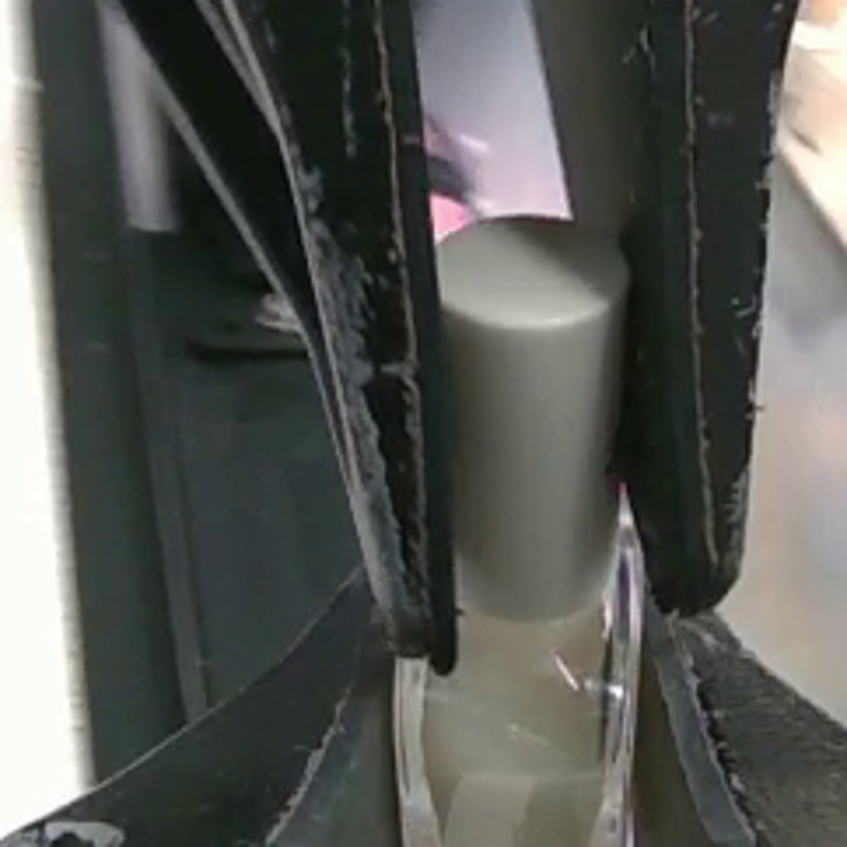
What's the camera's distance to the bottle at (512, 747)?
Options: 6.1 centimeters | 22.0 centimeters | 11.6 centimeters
11.6 centimeters
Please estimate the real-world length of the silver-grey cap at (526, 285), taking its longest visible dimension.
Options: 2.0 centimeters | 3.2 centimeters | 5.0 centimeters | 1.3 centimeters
3.2 centimeters
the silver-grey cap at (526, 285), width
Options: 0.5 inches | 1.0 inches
0.5 inches
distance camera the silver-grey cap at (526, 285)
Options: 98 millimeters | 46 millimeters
98 millimeters
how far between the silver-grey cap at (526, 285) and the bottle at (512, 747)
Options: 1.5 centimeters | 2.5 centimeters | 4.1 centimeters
4.1 centimeters
